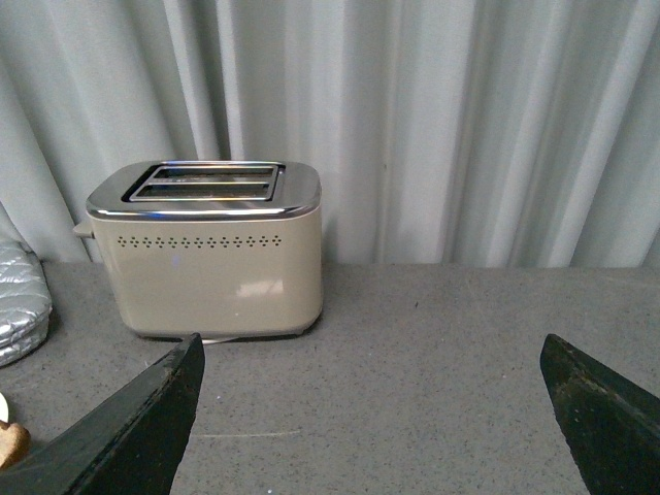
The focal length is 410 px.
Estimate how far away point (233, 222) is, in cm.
41.4
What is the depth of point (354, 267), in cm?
67.0
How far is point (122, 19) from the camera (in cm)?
49.5
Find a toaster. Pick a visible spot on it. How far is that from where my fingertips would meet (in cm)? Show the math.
Where the fingertips would meet: pixel (362, 344), depth ≈ 10.0 cm
Toaster: pixel (210, 264), depth ≈ 43.8 cm
Ahead = object depth - fingertip depth = 43.8 - 10.0 = 33.8 cm
Right of the fingertips ≈ -13.6 cm
Down from the fingertips ≈ -1.0 cm
Total distance = sqrt(ahead^2 + right^2 + down^2) = sqrt(33.8^2 + (-13.6)^2 + (-1.0)^2) = 36.4 cm
